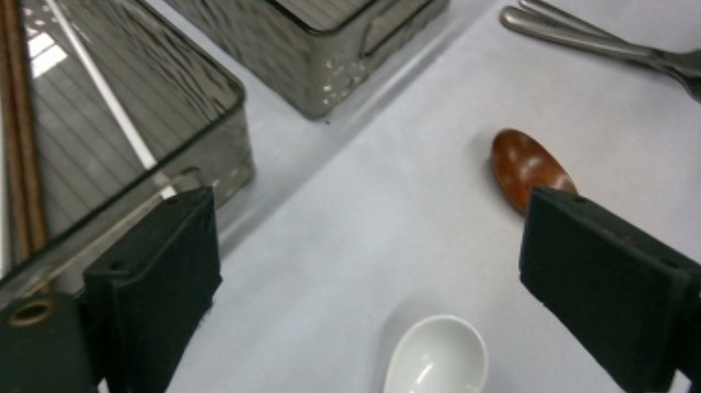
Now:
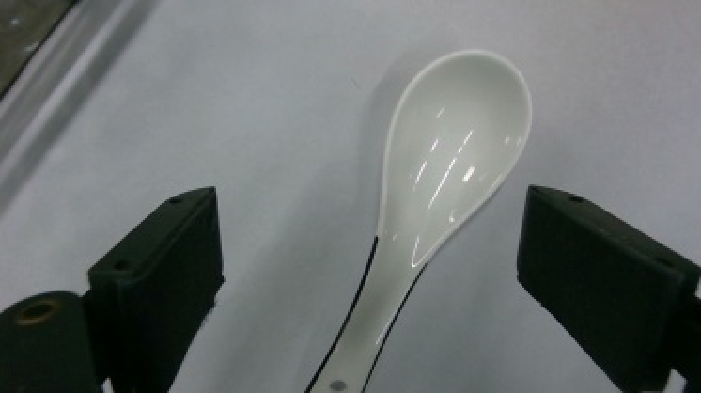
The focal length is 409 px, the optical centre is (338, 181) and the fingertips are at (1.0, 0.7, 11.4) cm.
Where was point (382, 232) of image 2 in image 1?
out of view
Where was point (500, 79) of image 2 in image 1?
[467, 341]
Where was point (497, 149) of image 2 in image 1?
[460, 390]
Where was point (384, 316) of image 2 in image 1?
out of view
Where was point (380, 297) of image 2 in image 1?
out of view
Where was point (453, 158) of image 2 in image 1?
[432, 392]
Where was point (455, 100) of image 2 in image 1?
[436, 349]
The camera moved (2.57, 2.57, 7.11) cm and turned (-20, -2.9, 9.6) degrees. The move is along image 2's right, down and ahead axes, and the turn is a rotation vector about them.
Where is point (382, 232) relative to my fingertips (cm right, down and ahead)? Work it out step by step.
Match in image 1: out of view, so can't triangulate
Estimated depth ≈ 13.3 cm
Right of the camera = (x - centre x) · depth / focal length = (382 - 338) · 13.3 / 409 = 1.4 cm
Down from the camera = (y - centre y) · depth / focal length = (232 - 181) · 13.3 / 409 = 1.7 cm
Offset = (right, down, depth) - fingertips = (1.4, 1.7, 13.3) - (1.0, 0.7, 11.4) = (0.4, 1.0, 1.9) cm
Is that point where the fingertips would close? no
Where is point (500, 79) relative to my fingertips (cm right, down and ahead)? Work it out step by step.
Match in image 1: (467, 341)
Lens distortion: small
Without the rotation = (467, 341) rotated by (20, 2.9, -9.6) degrees = (494, 169)
Parallax in y = 169 - 79 = 90 px
Pixels from centre = 169 - 181 = -12 px
Depth = (focal length · move down - pixels from centre · move ahead) / parallax = (409 · 2.57 - (-12) · 7.11) / 90 = (1051.13 - (-85.32)) / 90 = 1136.45 / 90 = 12.6 cm
Right of the camera = (x - centre x) · depth / focal length = (500 - 338) · 12.6 / 409 = 5.0 cm
Down from the camera = (y - centre y) · depth / focal length = (79 - 181) · 12.6 / 409 = -3.1 cm
Offset = (right, down, depth) - fingertips = (5.0, -3.1, 12.6) - (1.0, 0.7, 11.4) = (4.0, -3.8, 1.2) cm
Is that point where the fingertips would close? no
